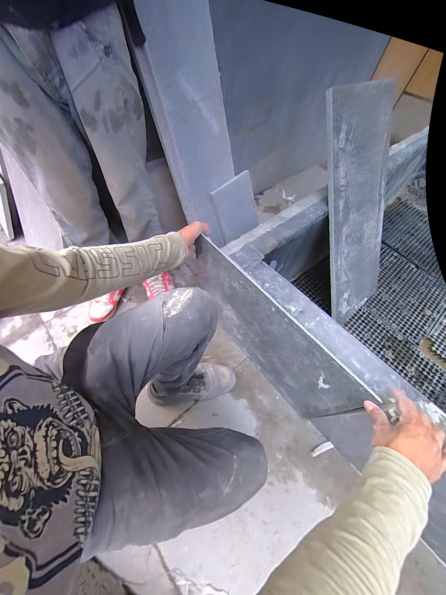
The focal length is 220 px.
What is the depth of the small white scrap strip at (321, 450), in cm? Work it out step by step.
Edge pixels: (310, 454), (332, 443)
Actual size ≈ 7.5 cm
Size in pixels = √((332 − 310)² + (454 − 443)²) = 25 px
Depth = focal length × actual size ÷ size in pixels = 220 × 7.5 ÷ 25 = 66.0 cm
